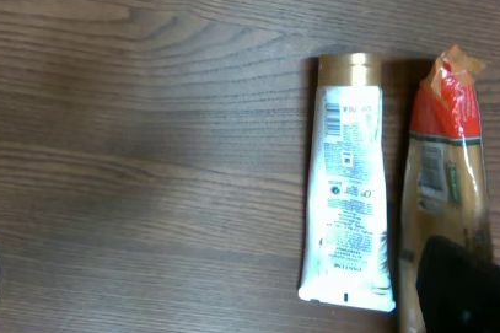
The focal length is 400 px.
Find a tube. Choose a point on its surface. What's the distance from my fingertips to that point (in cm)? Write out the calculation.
Where the fingertips would meet: pixel (198, 258), depth ≈ 9.5 cm
Tube: pixel (345, 280), depth ≈ 32.1 cm
Ahead = object depth - fingertip depth = 32.1 - 9.5 = 22.6 cm
Right of the fingertips ≈ 11.7 cm
Down from the fingertips ≈ 9.9 cm
Total distance = √(ahead² + right² + down²) = √(22.6² + 11.7² + 9.9²) = 27.3 cm
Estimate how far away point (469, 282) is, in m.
0.070
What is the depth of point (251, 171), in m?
0.343
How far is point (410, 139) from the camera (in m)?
0.332
